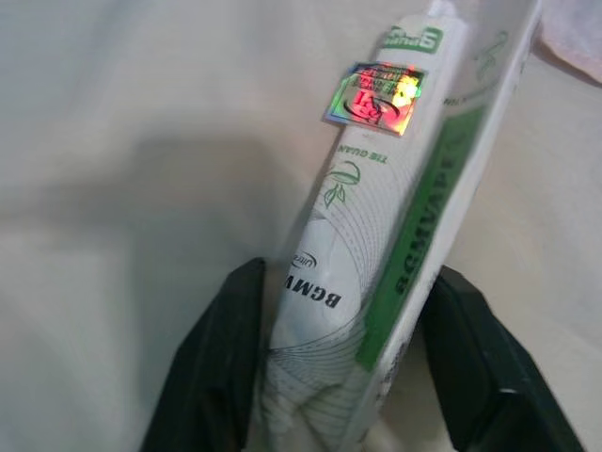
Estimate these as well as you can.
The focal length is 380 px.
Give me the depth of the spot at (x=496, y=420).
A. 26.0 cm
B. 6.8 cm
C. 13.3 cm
B
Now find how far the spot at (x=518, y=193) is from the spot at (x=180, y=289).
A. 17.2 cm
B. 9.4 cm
B
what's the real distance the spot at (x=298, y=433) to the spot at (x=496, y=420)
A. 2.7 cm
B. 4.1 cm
B
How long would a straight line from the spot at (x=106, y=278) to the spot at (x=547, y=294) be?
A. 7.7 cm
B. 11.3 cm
B
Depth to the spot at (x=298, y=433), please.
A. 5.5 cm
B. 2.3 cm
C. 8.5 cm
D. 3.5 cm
C
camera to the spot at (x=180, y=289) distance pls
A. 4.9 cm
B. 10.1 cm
B
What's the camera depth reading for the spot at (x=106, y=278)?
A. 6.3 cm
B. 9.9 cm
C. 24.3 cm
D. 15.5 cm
B
